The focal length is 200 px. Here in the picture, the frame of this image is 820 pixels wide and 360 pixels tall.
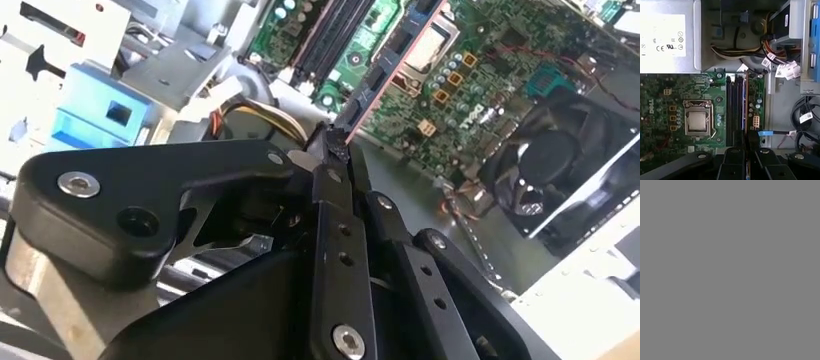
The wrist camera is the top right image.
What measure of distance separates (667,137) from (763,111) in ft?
0.596

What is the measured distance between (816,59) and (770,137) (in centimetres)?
22.4

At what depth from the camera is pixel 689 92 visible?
1.196 feet

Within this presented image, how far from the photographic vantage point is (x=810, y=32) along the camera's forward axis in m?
0.206

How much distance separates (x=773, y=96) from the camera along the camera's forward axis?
38.3cm

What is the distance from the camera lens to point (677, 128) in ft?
1.227

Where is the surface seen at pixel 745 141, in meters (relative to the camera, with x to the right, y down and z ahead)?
(0.011, 0.037, 0.148)

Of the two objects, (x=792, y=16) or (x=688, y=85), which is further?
(x=688, y=85)

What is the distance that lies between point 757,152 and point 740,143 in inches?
0.77

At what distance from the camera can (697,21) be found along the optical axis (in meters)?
0.207

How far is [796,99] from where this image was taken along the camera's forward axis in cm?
38.5

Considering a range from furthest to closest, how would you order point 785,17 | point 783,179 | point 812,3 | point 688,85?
1. point 688,85
2. point 785,17
3. point 812,3
4. point 783,179

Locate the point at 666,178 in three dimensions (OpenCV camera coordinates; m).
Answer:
(-0.028, 0.039, 0.091)

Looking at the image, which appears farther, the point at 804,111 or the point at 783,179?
the point at 804,111

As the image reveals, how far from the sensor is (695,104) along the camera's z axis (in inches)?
14.36

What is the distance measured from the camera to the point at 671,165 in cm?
10.1

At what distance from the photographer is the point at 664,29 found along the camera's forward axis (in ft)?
0.681

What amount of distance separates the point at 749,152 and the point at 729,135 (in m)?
0.242

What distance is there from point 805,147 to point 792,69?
0.203m

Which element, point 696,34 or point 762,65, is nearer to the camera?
point 696,34

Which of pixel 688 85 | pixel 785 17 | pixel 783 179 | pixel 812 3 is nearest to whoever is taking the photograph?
pixel 783 179

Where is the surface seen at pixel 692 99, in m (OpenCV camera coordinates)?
(-0.067, 0.018, 0.366)

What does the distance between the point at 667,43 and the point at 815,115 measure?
0.996 feet
